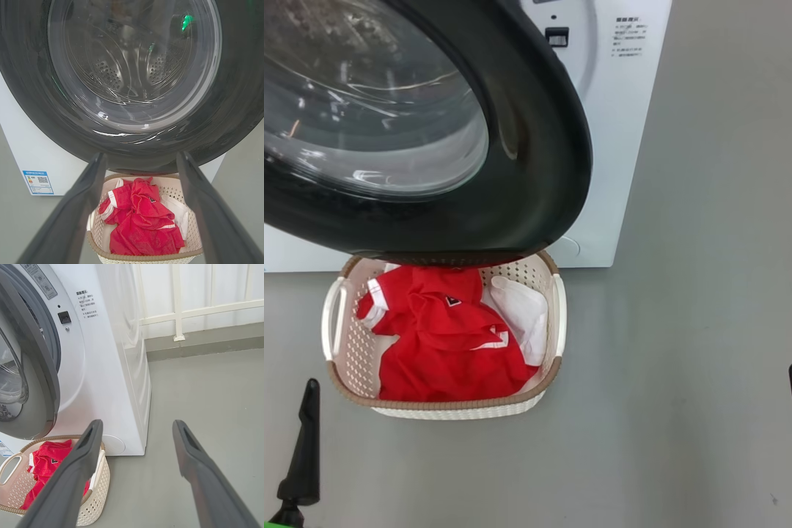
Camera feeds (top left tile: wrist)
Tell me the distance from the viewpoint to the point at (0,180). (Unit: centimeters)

roughly 57.5 centimeters

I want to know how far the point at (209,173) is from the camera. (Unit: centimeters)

roughly 50.8 centimeters

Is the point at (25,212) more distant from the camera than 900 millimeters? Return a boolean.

false

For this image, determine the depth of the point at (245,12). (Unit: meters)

roughly 0.299 meters

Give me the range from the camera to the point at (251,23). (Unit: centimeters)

roughly 30.0 centimeters

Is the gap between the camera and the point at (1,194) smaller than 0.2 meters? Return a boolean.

false

